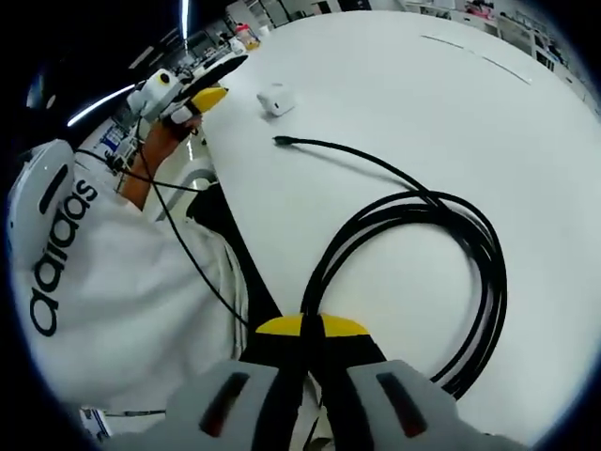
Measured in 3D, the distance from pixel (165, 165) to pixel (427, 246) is three hundred one centimetres.
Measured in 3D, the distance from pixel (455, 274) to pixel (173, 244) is thirty-three centimetres.
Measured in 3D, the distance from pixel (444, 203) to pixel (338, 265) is nine centimetres.
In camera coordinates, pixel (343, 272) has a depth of thirteen centimetres.
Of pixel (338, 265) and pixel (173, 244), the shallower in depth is pixel (338, 265).
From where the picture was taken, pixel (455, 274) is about ten centimetres away.
